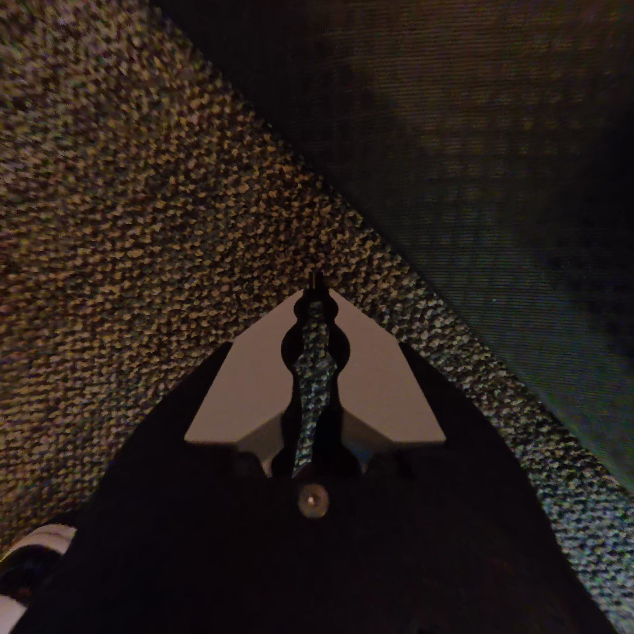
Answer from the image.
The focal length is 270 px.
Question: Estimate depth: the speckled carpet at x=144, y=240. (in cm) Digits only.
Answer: 16.5

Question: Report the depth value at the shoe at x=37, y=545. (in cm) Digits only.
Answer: 16.6

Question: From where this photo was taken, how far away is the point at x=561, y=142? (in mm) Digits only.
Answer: 139

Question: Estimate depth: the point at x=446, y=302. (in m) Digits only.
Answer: 0.158

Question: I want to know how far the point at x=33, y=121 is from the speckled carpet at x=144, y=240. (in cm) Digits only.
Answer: 9.3

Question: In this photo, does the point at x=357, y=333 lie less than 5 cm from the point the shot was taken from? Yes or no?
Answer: No

